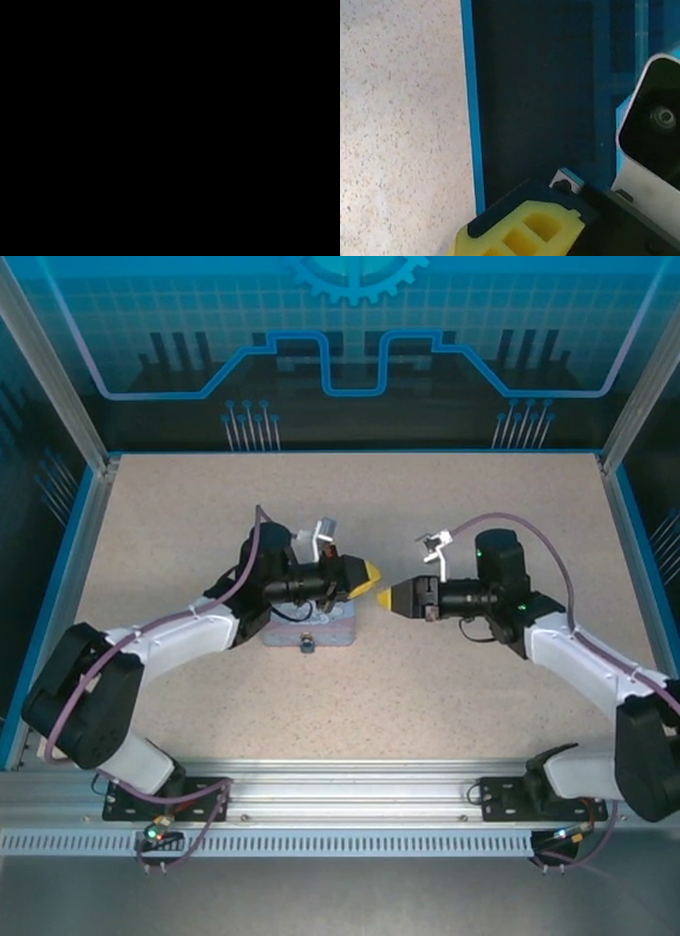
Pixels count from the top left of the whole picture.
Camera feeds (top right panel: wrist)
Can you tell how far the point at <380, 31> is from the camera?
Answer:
around 42.4 centimeters
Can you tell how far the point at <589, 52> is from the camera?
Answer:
around 65.1 centimeters
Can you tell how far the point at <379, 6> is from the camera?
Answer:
around 42.2 centimeters
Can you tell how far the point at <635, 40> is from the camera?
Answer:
around 63.1 centimeters
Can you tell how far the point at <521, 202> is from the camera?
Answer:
around 15.2 centimeters
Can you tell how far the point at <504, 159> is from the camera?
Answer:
around 71.7 centimeters
